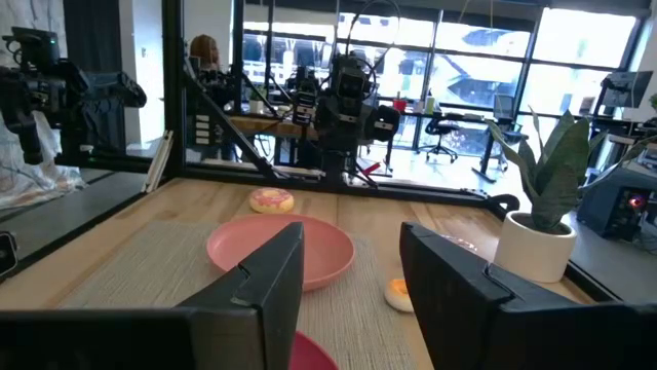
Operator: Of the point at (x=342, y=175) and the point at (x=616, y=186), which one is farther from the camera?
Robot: the point at (x=616, y=186)
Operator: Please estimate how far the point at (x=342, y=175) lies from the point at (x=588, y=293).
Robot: 49.2 cm
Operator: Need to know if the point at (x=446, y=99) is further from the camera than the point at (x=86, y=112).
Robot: yes
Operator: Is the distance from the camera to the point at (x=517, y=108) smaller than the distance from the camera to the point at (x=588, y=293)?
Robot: no
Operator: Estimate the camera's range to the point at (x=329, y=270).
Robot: 44.1 cm
